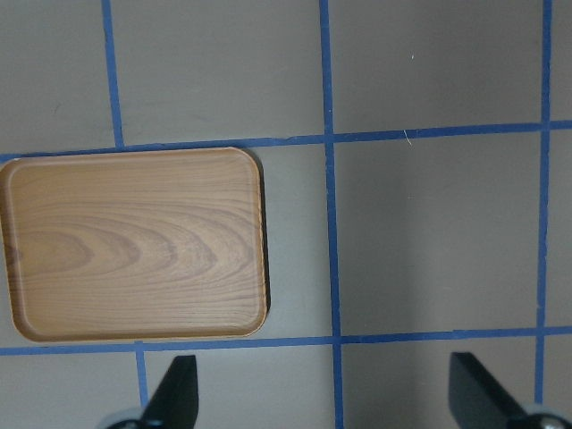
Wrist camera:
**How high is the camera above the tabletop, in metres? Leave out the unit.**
0.482

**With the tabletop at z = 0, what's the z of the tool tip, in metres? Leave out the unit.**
0.329

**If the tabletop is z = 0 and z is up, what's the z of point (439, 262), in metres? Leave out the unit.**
0.000

